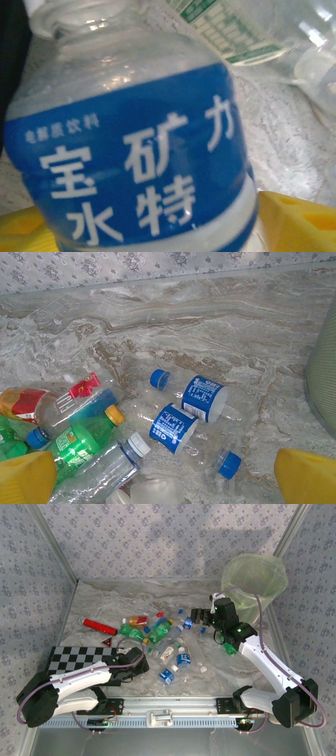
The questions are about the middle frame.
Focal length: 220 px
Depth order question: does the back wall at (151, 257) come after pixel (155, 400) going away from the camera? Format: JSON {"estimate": true}
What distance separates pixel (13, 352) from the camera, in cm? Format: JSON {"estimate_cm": 51}
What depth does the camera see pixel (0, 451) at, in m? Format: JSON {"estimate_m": 0.32}
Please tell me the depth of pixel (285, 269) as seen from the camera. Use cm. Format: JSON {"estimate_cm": 43}
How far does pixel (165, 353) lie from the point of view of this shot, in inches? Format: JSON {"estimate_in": 16}
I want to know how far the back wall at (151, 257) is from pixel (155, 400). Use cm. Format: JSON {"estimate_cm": 36}
